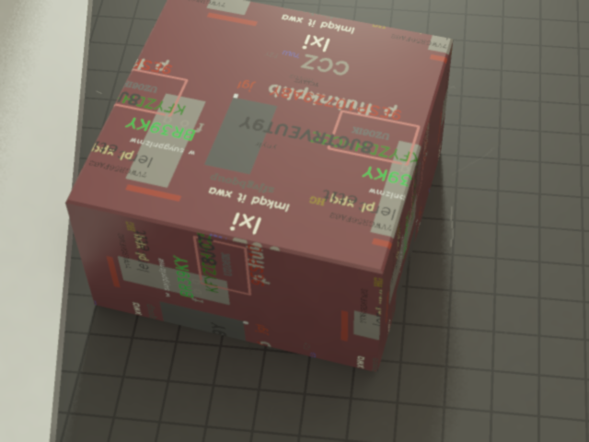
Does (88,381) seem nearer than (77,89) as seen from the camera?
Yes

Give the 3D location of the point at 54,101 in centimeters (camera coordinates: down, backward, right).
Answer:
(-4.3, -44.6, -8.7)

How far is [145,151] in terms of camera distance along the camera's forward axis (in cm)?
36.8

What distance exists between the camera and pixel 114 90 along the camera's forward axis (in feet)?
1.506

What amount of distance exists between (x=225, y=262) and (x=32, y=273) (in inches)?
3.07

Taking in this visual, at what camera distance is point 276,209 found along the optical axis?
35.3cm

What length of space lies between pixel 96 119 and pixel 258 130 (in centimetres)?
10.1

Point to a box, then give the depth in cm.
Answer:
(265, 177), 36.0 cm

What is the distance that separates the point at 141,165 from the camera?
1.196 feet

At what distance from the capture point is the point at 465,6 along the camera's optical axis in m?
0.481

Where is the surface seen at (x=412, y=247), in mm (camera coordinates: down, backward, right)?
(9, -410, 39)

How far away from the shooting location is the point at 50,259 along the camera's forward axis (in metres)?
0.404

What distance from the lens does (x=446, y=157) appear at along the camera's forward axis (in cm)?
43.5

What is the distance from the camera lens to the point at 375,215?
1.151ft

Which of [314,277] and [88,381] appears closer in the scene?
[314,277]

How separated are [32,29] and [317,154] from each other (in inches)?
6.20

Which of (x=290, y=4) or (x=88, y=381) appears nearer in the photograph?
(x=88, y=381)

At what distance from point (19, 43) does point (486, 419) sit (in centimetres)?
22.5
